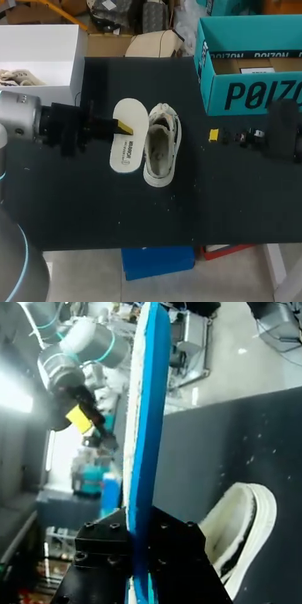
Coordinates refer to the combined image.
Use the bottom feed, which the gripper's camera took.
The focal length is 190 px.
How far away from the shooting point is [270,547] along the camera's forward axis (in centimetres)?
18.7

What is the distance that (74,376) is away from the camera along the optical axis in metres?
0.339

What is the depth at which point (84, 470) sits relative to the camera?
192.9 cm

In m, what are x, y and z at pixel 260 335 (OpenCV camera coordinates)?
(0.570, -0.578, 0.687)

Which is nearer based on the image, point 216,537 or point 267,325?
point 216,537

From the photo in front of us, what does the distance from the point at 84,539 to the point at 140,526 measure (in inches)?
1.05

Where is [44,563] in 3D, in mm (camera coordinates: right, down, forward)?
(-2367, 2602, 3192)

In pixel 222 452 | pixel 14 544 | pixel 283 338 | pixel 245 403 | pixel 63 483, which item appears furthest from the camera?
pixel 63 483

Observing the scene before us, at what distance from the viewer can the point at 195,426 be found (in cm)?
43.8

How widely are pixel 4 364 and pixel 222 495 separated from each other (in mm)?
3916

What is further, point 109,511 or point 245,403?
point 109,511

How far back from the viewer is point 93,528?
82 millimetres

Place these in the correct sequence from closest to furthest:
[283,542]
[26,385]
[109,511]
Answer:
[283,542] → [109,511] → [26,385]

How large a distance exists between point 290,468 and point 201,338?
1.916 metres

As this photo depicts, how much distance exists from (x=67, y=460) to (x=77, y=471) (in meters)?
3.765

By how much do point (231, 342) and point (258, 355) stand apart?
16.22 inches

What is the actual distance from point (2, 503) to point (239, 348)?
5.412 m

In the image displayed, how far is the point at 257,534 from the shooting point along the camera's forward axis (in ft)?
0.630

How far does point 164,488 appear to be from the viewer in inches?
22.26

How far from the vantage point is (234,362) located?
130.4 cm

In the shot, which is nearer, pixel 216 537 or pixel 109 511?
pixel 216 537

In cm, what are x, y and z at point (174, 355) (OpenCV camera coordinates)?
(31.2, -120.9, 208.2)

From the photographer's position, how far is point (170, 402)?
4.794ft
